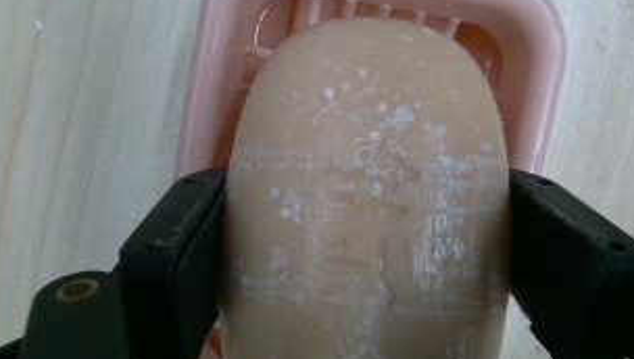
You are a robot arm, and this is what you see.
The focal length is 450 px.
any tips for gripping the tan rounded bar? Squeeze it evenly from both sides with moderate force, since its smooth surface could slip.
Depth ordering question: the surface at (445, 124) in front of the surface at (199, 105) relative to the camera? Yes
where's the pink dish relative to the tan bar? The pink dish is underneath the tan bar.
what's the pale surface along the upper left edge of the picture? It's a light surface with wood grain, like a wooden table.
